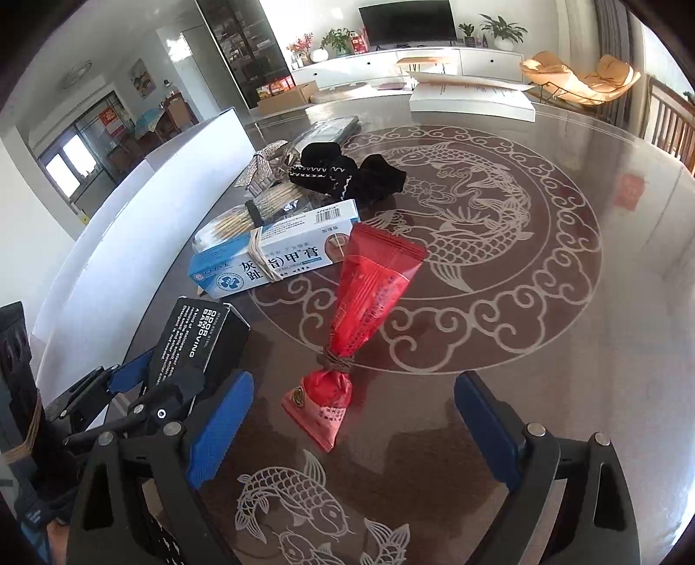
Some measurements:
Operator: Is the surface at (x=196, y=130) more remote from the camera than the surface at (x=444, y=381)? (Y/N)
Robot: Y
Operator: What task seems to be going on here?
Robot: A gripper seems to be reaching to pick up a red packet from a table.
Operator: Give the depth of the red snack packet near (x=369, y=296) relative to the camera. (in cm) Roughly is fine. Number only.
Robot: 13
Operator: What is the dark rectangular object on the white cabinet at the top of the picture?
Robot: A television
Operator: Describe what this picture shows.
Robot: An open gripper with blue pads is over a shiny brown table decorated with fish, with a red packet, boxes and other small items on it, and a living area behind.
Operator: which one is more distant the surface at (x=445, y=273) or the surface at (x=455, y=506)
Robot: surface at (x=445, y=273)
